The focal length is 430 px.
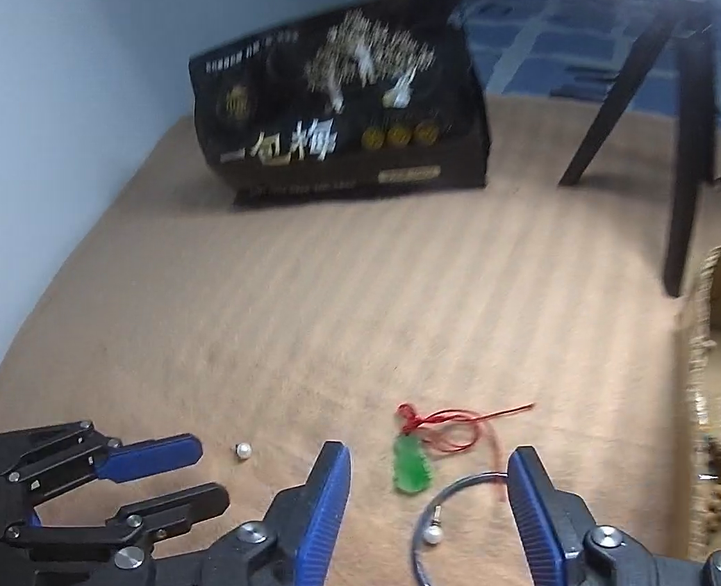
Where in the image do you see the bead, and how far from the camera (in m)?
[243, 450], 0.228 m

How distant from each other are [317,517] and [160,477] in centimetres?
20.9

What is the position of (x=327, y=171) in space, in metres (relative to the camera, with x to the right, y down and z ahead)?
(-0.028, -0.097, 0.330)

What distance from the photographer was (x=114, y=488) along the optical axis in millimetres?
245

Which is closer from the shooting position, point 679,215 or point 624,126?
point 679,215

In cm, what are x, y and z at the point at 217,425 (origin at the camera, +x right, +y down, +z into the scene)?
(-9.2, 8.0, 25.0)

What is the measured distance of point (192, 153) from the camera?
0.532 meters

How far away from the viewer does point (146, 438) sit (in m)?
0.263

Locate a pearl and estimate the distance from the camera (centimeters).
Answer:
[433, 534], 16.8 centimeters

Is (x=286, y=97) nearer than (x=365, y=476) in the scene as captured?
No

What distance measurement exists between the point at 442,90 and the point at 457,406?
206 mm

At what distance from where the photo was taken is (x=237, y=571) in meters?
0.063

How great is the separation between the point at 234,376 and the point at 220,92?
232 mm

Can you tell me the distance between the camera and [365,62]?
10.75 inches

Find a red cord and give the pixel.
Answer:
(408, 420)

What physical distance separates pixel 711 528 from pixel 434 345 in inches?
6.94

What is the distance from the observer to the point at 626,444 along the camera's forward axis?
0.164 m

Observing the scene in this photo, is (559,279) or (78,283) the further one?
(78,283)

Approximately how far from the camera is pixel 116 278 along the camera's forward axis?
0.408 meters

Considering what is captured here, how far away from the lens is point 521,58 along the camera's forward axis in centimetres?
48.7
